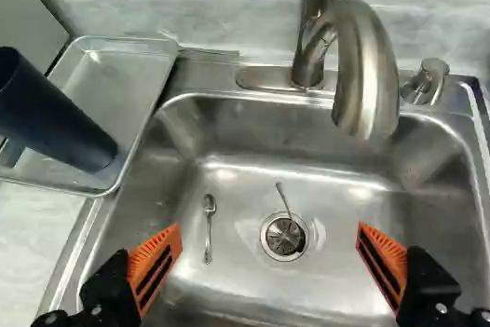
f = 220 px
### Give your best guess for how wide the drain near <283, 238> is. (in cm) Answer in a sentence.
For the drain near <283, 238>, the width is 10.5 centimeters.

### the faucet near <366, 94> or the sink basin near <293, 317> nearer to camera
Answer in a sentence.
Of the faucet near <366, 94> and the sink basin near <293, 317>, the shallower in depth is the faucet.

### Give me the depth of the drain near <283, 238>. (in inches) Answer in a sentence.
The drain near <283, 238> has a depth from the camera of 20.7 inches.

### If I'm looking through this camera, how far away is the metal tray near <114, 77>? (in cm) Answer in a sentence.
From the viewpoint of this photo, the metal tray near <114, 77> is 44.4 centimeters away.

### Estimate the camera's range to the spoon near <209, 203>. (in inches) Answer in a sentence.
The distance between the lens and the spoon near <209, 203> is 21.4 inches.

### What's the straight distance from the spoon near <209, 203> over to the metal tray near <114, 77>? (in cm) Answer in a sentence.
The real-world distance between the spoon near <209, 203> and the metal tray near <114, 77> is approximately 32.7 centimeters.

